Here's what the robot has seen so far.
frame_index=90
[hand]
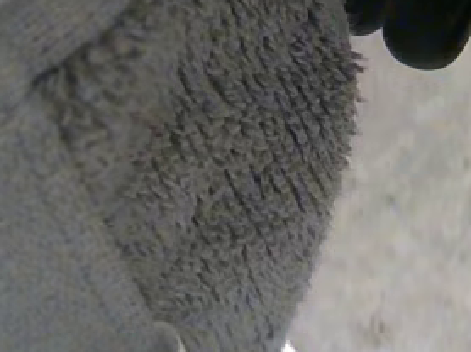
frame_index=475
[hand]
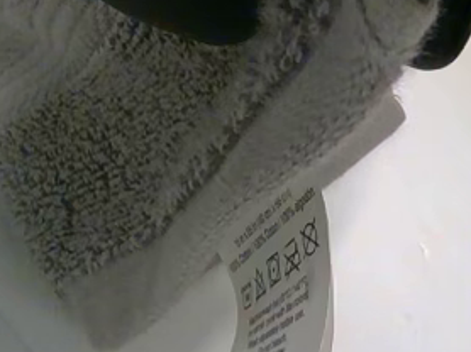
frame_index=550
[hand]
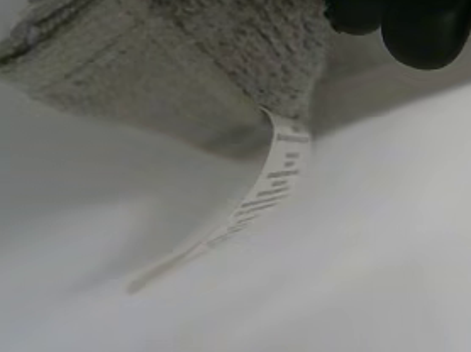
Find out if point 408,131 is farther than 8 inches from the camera yes
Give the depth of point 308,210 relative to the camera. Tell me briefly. Looks like 10.7 inches.
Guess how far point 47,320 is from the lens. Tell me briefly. Close to 8.9 inches.
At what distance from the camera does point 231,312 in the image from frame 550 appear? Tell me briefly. Its depth is about 10.0 inches.
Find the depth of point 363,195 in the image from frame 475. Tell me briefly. Point 363,195 in the image from frame 475 sits about 12.9 inches away.
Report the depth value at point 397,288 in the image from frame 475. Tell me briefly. Looks like 12.0 inches.
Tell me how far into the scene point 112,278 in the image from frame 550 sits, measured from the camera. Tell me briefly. 9.2 inches, roughly.
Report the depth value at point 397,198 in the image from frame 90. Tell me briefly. Approximately 24.3 inches.
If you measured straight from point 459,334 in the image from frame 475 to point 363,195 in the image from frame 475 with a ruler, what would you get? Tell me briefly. My estimate is 3.1 inches.
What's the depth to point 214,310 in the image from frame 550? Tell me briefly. It's about 9.9 inches away.
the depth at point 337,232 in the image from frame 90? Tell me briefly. 25.3 inches or so.
